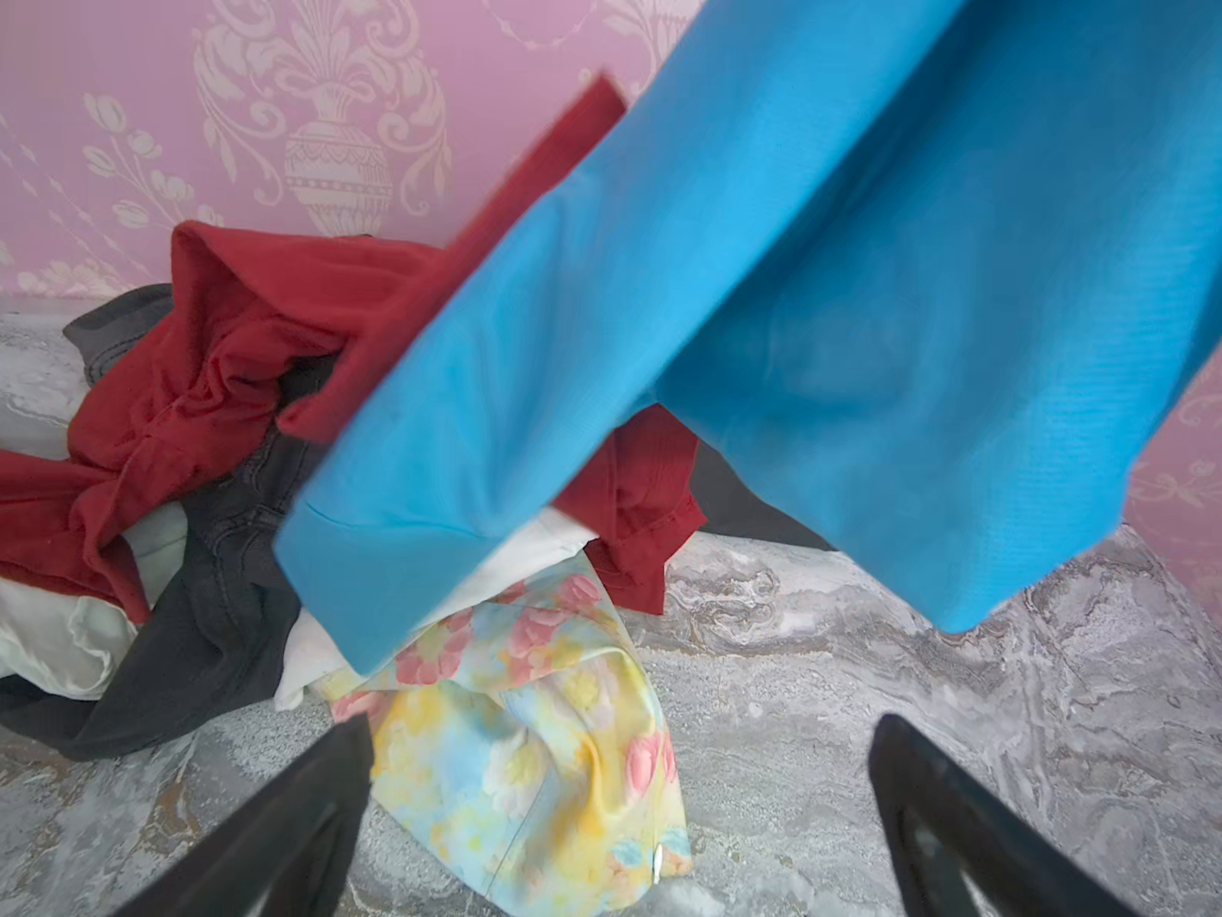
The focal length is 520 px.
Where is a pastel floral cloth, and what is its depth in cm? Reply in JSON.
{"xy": [527, 766], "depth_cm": 29.9}
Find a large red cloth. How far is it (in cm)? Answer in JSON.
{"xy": [277, 300], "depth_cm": 26.8}
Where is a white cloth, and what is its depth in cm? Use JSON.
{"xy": [53, 638], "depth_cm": 25.6}
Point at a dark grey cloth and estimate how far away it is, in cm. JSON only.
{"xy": [206, 657], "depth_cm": 27.5}
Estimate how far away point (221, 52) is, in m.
0.36
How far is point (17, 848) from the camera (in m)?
0.25
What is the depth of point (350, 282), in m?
0.29
